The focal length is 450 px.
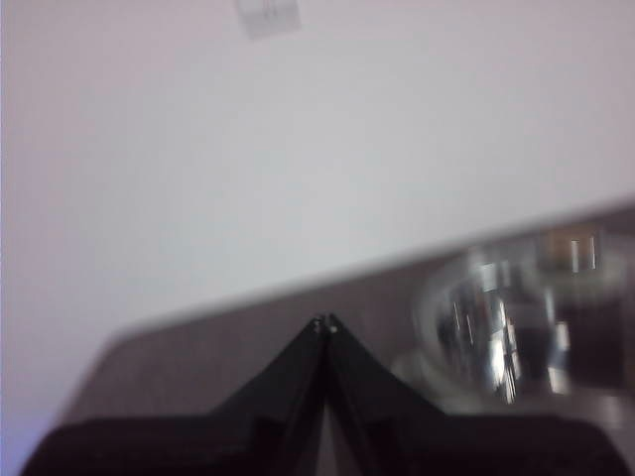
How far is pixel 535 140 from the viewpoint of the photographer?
84.9 cm

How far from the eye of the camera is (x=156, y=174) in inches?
29.04

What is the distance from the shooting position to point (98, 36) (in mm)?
671

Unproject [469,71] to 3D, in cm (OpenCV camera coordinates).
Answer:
(25.1, -28.9, 78.4)

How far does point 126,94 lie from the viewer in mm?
699

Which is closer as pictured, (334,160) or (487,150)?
(334,160)

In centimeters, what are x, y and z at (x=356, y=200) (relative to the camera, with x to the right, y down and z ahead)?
(5.9, -6.9, 82.1)

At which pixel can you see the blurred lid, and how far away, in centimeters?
(516, 328), 43.5 centimeters

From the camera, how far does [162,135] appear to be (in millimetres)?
723

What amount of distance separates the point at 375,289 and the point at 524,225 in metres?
0.323

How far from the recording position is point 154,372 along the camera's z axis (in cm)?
66.6

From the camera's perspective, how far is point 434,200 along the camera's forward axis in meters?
0.857

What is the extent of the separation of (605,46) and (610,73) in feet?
0.171

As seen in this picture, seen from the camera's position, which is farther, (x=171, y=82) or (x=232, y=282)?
(x=232, y=282)

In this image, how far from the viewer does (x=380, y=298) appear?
2.353ft

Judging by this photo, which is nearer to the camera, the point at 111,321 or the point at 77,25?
the point at 77,25

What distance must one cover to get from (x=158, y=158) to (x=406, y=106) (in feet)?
1.397

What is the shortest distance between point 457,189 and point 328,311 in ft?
1.159
